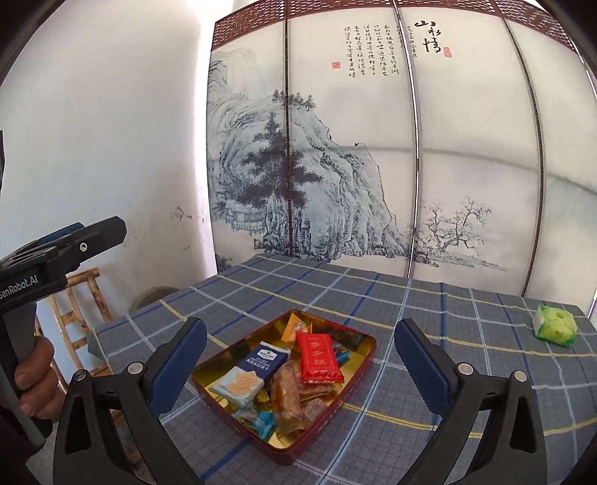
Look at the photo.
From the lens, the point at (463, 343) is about 35.1cm away.
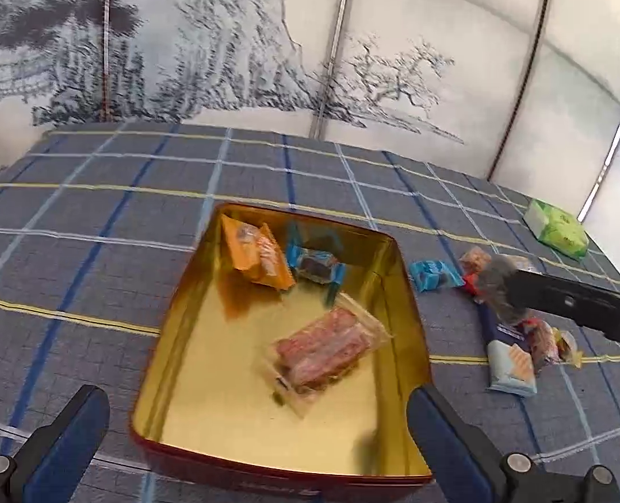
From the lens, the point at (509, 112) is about 78.6cm away.
